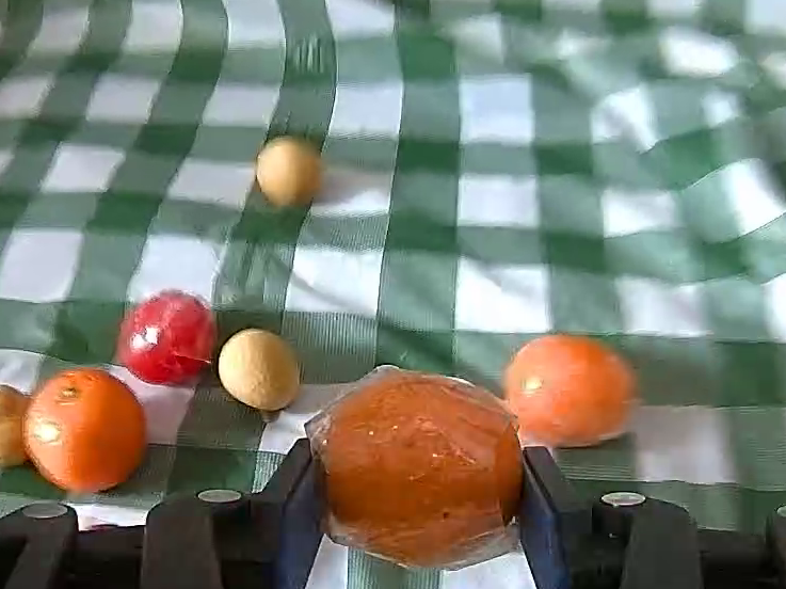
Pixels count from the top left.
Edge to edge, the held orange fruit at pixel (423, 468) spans 0.032 meters.
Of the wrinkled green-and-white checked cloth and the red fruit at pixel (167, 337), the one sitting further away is the wrinkled green-and-white checked cloth.
